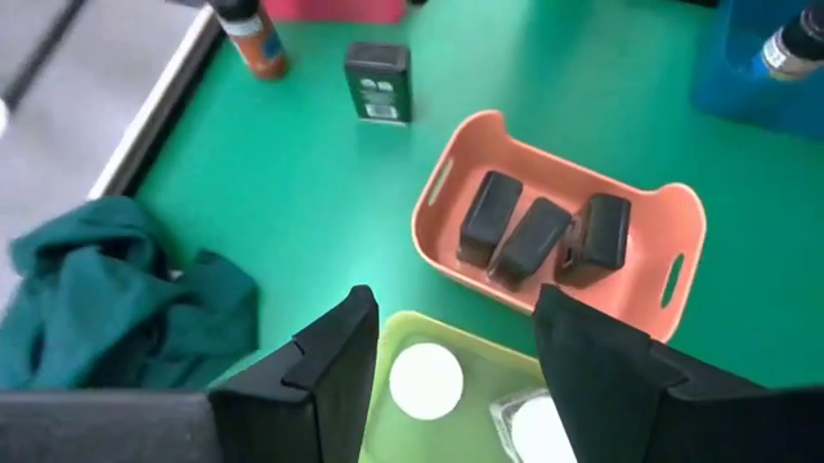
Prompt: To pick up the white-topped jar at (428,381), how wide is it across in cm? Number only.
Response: 4.6

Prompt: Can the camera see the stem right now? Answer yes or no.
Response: no

